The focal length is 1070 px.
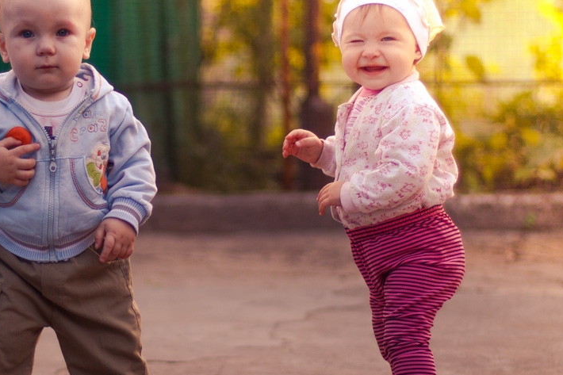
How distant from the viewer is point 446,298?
8.64ft

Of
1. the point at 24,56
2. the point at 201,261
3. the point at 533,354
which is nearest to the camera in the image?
the point at 24,56

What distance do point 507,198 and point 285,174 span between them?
1.29 meters

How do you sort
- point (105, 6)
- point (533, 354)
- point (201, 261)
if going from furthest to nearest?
point (105, 6)
point (201, 261)
point (533, 354)

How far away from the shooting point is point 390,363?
260 centimetres

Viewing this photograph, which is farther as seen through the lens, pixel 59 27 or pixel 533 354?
pixel 533 354

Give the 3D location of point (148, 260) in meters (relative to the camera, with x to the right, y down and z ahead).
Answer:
(-0.63, 0.35, 5.08)

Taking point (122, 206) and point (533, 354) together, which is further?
point (533, 354)

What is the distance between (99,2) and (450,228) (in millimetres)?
3890

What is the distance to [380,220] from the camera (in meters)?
2.63

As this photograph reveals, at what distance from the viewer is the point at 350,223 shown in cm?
268

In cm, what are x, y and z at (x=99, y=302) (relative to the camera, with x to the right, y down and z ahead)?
(-44, 28, 258)

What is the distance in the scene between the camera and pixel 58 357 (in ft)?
11.6

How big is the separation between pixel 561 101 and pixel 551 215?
2.14 ft

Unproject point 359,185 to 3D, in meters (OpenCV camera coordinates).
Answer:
(0.18, -0.01, 2.55)

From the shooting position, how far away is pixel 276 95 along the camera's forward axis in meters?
6.45

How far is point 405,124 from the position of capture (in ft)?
8.35

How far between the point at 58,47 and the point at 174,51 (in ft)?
15.2

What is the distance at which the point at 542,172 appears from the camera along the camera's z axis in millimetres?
6001

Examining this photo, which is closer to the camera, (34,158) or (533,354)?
(34,158)

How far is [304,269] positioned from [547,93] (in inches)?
74.5

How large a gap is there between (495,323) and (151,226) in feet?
8.09

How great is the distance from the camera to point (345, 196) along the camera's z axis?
2.55 meters
